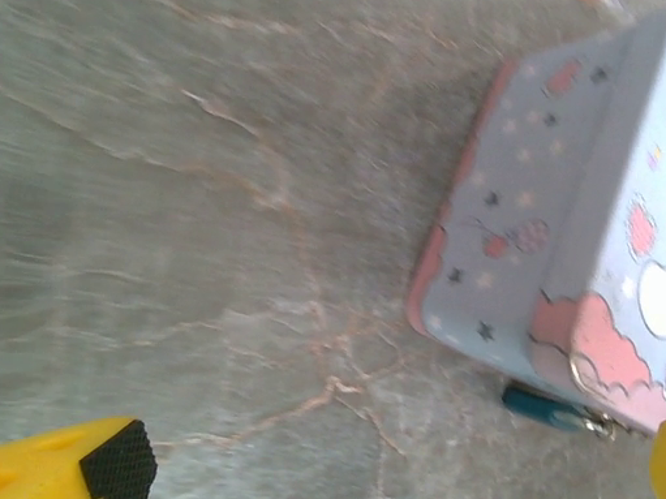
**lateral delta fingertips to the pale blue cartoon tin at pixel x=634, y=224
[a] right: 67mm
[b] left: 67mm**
[a]

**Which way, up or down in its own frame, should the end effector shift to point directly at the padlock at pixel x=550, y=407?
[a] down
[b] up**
[a]

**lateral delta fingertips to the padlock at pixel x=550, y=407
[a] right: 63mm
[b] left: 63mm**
[a]

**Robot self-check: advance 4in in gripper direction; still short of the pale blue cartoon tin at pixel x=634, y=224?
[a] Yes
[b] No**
[b]

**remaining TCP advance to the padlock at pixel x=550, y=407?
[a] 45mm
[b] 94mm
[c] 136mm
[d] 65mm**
[b]

